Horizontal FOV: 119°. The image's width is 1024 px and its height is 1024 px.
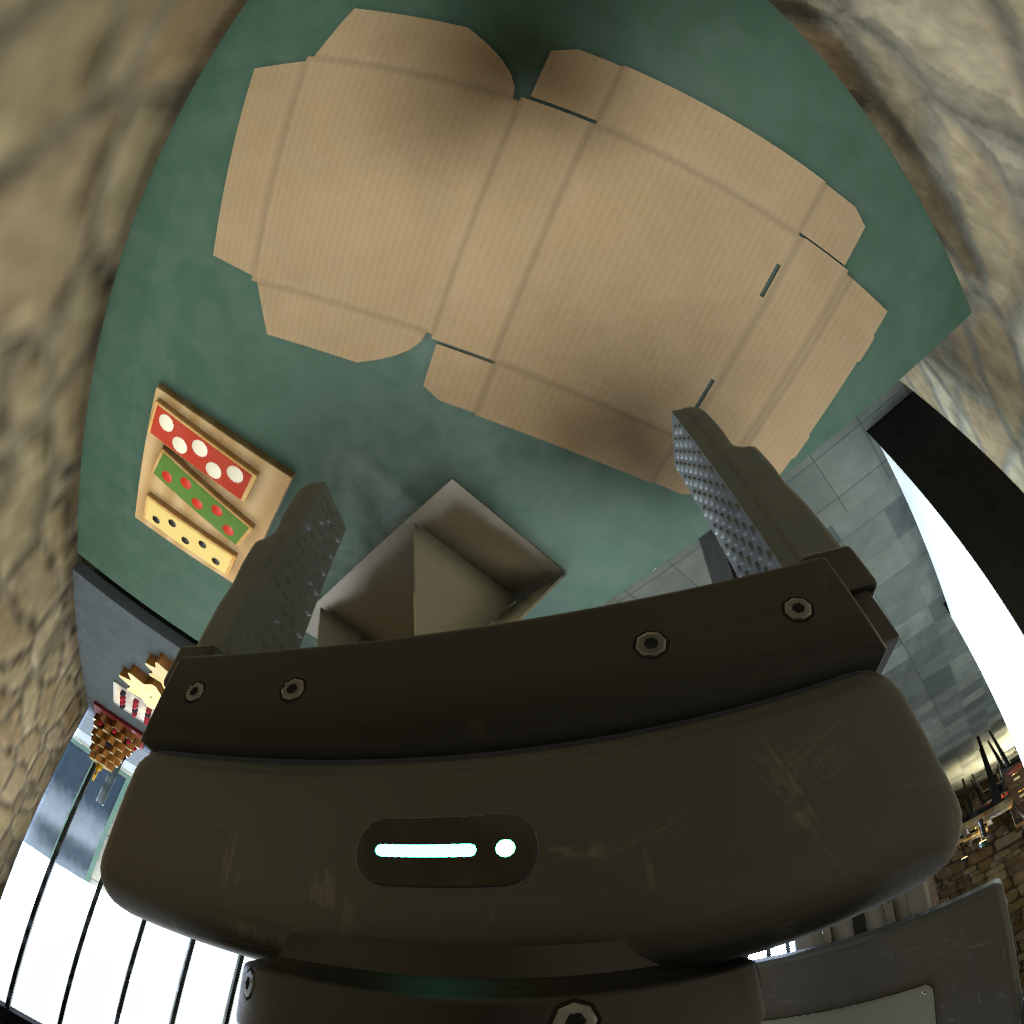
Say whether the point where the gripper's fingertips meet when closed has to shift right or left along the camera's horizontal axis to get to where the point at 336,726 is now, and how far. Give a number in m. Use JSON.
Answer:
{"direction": "left", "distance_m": 0.018}

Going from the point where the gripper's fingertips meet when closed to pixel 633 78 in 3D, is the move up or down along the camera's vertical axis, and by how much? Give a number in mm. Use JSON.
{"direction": "up", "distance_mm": 345}

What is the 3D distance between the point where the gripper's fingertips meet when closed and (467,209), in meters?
0.335

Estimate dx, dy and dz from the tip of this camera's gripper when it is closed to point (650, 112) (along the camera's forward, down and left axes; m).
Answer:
(0.151, -0.320, -0.120)

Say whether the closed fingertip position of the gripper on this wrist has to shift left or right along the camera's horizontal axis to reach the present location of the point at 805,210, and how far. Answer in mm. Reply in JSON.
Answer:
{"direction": "right", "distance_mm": 271}

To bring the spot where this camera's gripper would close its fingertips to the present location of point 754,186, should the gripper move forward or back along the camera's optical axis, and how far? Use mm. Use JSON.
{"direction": "forward", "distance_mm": 176}

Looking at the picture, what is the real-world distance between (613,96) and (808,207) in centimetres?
20.0

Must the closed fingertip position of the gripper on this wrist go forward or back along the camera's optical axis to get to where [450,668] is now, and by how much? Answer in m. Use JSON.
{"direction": "back", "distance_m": 0.090}

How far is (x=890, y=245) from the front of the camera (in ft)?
1.092

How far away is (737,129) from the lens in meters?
0.299

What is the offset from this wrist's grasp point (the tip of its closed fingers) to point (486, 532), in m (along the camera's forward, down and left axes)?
(0.438, 0.037, 0.026)

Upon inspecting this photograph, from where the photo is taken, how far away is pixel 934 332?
0.374 meters

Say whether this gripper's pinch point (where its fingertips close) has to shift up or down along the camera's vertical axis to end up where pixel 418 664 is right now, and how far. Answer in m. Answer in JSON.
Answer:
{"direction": "down", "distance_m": 0.033}

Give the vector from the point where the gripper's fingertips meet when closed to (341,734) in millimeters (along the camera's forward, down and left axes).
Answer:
(-96, 41, 17)

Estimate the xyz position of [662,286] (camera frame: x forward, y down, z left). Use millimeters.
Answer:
(399, -204, -136)

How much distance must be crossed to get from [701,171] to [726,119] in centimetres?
5.7

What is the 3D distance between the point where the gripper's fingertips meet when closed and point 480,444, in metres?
0.374

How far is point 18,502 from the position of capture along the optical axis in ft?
1.517

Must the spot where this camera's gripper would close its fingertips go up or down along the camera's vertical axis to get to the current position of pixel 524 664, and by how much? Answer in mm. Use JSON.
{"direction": "down", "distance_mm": 32}
